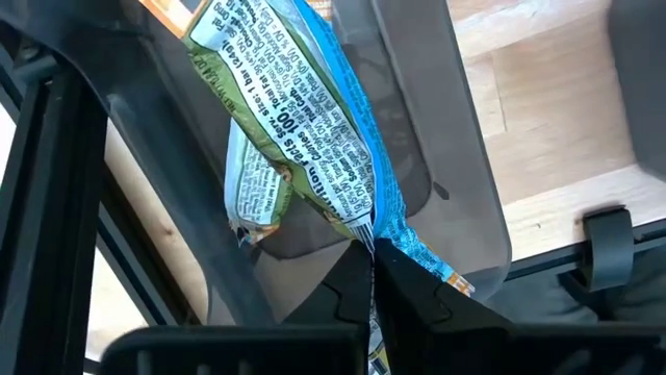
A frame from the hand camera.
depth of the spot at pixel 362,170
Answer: ~10.0 cm
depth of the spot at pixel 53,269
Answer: ~11.0 cm
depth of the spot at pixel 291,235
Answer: ~23.9 cm
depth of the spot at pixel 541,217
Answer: ~23.1 cm
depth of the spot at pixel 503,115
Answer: ~20.8 cm
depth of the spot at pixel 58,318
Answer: ~10.7 cm
